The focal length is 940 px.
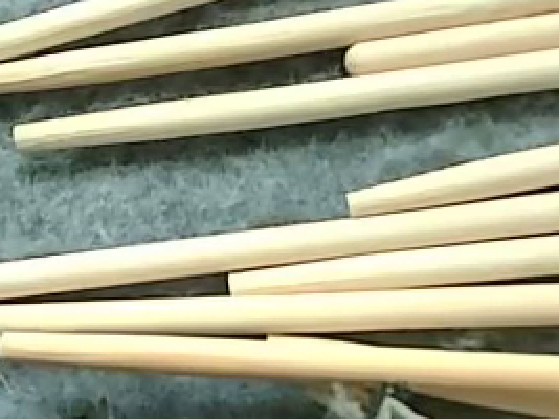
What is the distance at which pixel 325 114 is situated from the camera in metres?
0.14

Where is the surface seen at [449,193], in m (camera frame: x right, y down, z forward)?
(0.024, -0.002, 0.139)

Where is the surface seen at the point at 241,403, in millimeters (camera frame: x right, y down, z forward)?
(-5, 29, 139)

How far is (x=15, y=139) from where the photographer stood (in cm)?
14.7

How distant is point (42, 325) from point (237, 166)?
38mm

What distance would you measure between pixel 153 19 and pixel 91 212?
32 millimetres

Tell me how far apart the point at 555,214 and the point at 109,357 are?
0.212 feet

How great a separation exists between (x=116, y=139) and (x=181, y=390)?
0.132 feet

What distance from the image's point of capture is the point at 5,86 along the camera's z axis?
0.15m

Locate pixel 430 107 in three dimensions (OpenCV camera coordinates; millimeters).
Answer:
(22, -15, 146)

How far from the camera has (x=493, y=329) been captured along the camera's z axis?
138 millimetres

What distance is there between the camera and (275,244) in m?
0.14

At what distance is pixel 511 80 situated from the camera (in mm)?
141

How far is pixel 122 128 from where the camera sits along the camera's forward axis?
145 mm

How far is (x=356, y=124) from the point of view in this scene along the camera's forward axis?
146 mm

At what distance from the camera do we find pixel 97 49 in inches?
5.82

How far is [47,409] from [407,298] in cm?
5.7
